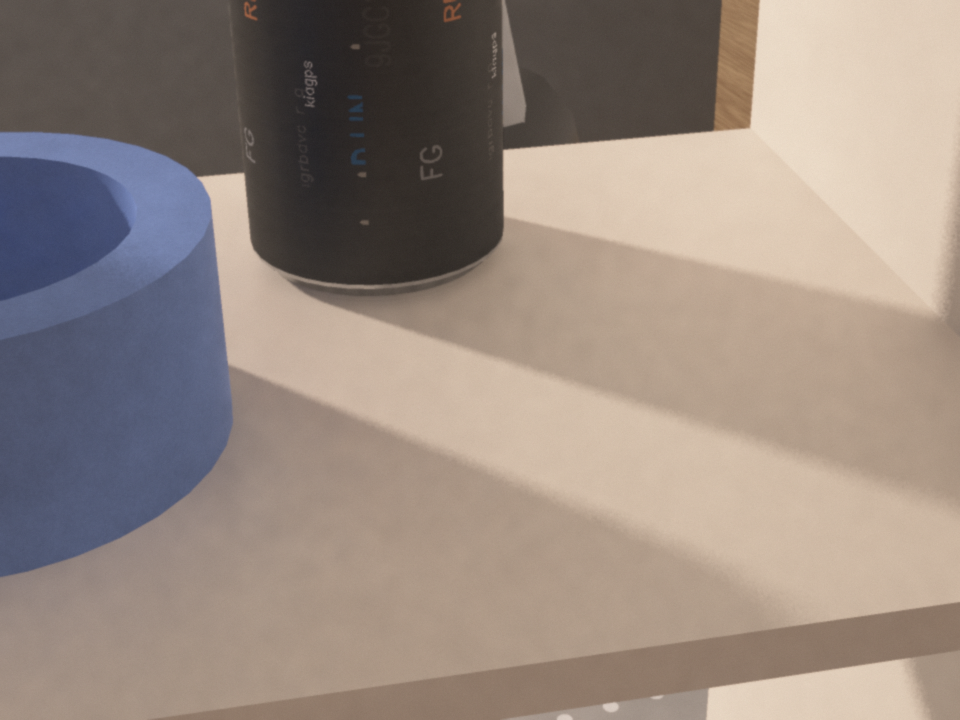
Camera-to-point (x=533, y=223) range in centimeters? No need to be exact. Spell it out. Forty-two centimetres
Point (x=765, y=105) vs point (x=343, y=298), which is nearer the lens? Point (x=343, y=298)
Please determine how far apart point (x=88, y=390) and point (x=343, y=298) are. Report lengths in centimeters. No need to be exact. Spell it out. Eleven centimetres
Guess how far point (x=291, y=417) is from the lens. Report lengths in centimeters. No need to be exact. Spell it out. Thirty-four centimetres
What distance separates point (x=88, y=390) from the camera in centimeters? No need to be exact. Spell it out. Twenty-eight centimetres
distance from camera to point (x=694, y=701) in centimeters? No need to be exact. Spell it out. Sixty-five centimetres
